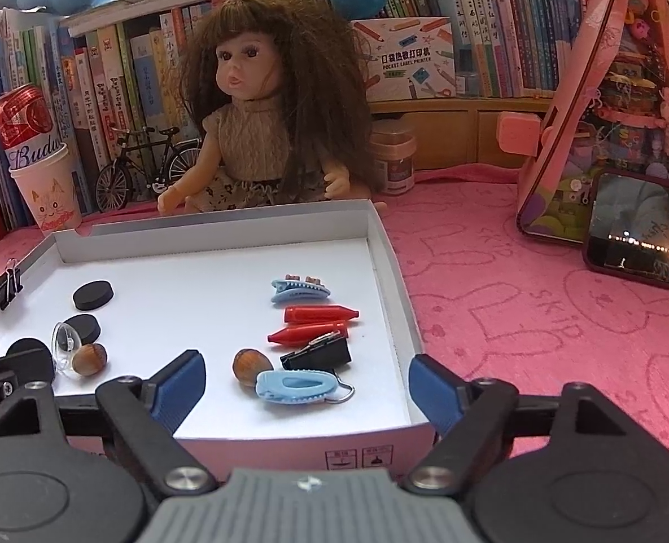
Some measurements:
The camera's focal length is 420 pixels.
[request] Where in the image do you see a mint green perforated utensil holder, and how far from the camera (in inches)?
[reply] Not found
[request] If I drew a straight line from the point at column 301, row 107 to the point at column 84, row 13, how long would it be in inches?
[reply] 12.8
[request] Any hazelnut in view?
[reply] Yes
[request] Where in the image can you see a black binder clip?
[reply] column 319, row 353
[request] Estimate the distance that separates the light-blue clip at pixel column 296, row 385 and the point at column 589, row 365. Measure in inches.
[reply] 6.5
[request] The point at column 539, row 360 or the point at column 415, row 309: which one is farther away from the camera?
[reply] point at column 415, row 309
